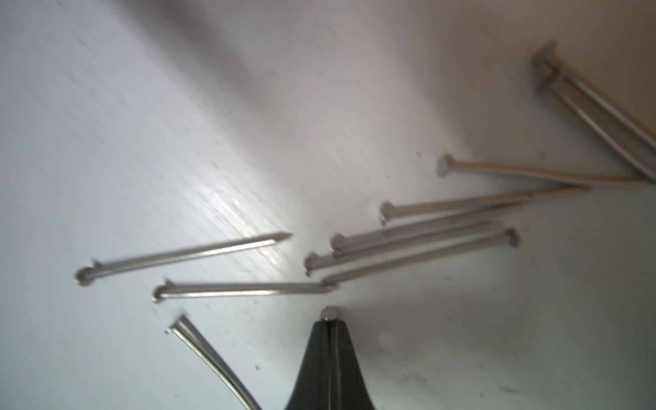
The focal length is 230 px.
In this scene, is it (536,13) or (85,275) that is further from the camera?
(85,275)

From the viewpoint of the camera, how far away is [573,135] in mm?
77

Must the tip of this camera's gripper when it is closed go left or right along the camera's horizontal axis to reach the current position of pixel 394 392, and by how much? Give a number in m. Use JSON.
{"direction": "right", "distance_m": 0.027}

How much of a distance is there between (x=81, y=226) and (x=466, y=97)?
14.9 cm

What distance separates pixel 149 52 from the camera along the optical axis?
78 millimetres

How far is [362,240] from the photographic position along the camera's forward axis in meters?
0.086

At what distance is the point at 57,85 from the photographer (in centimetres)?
8.1

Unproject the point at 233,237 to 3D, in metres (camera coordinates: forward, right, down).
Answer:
(0.088, -0.036, 0.012)

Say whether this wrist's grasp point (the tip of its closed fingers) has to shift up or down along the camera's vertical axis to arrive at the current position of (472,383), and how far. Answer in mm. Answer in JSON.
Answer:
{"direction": "down", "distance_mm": 20}

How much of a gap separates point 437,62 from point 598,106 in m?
0.054

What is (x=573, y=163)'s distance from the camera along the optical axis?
0.258 feet

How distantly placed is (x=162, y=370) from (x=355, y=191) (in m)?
0.112

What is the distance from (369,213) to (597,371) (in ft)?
0.366

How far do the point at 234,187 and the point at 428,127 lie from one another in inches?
2.81

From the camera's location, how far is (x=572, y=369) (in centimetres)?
9.3

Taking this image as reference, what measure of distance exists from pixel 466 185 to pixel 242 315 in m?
0.098

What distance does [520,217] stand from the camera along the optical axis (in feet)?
0.270

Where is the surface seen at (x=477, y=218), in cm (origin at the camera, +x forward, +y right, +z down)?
(8.3, 5.4, 0.5)

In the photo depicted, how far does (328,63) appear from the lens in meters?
0.076

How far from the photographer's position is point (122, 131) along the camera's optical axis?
83mm

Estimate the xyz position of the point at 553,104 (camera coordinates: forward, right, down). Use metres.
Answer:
(0.076, 0.074, -0.030)

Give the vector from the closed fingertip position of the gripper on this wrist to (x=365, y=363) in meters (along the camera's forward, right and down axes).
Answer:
(0.001, 0.015, 0.012)

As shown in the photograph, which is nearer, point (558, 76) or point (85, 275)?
point (558, 76)

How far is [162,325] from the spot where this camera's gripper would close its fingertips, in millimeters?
71
